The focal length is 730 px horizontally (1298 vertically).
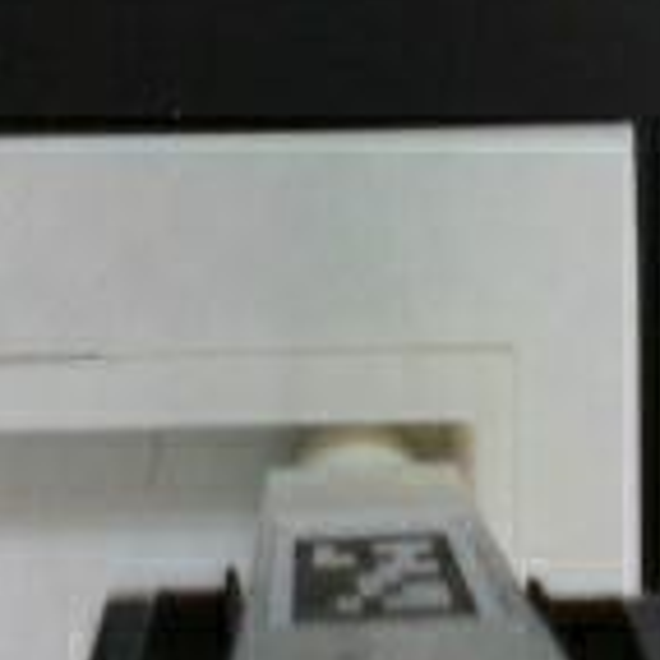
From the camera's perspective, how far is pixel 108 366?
0.120 meters

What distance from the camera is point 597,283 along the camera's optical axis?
11.9 cm

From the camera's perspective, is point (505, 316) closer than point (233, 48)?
Yes

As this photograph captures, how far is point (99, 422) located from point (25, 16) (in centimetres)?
5.4

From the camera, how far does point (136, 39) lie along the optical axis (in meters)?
0.145

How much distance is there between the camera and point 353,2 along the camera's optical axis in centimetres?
14.5

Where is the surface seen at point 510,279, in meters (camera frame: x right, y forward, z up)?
(0.029, 0.119, 0.005)

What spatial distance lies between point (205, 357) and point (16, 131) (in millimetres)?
55

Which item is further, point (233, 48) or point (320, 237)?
point (233, 48)

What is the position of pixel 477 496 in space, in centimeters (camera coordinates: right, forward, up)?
(2.4, 12.1, -1.5)

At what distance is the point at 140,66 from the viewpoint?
0.145 m

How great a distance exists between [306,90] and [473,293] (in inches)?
1.79

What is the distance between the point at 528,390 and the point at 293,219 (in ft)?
0.137

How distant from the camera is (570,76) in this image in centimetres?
14.6

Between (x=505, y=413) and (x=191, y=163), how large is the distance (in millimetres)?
56

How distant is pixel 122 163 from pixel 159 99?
30 mm

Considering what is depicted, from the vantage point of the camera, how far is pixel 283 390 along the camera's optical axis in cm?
12.0

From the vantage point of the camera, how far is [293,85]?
14.5 cm

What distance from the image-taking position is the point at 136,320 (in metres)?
0.119

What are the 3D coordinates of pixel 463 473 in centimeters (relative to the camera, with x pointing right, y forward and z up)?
(2.2, 12.3, -1.3)

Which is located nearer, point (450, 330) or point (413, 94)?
point (450, 330)
